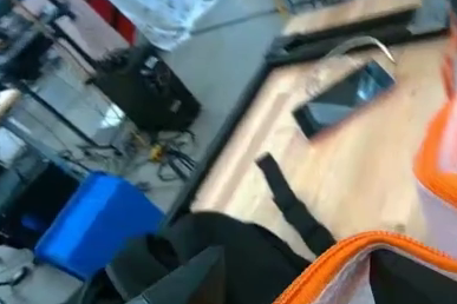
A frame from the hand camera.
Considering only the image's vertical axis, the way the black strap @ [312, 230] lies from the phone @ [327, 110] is down.
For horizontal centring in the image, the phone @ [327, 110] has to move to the left.
